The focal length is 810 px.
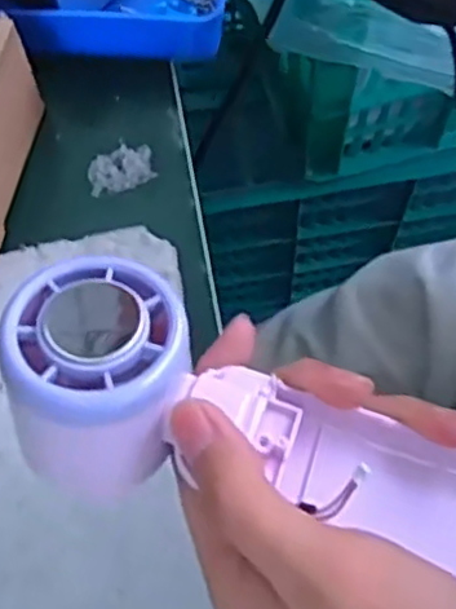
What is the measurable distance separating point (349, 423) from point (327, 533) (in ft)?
0.162

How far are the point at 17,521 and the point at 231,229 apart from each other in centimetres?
52.3

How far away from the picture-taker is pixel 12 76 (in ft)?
1.141

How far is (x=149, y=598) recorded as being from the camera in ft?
1.053

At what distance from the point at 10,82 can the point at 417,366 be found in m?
0.249

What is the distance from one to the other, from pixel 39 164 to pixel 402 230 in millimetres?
628

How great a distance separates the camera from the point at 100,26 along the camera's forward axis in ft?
1.184

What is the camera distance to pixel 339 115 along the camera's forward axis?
61.1 centimetres

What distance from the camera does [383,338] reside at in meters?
0.442

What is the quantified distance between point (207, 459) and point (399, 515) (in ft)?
0.209

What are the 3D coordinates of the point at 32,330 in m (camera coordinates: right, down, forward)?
(-0.057, 0.007, 0.239)

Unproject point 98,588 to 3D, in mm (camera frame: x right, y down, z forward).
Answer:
(-48, 102, 321)

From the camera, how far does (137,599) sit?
0.321 metres

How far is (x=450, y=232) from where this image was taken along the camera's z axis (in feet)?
3.023

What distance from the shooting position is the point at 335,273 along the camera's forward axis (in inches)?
40.79

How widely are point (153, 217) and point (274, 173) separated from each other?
15.18 inches

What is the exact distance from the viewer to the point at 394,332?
441 millimetres

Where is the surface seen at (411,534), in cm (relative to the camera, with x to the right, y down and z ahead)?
(5.2, 6.3, 25.0)
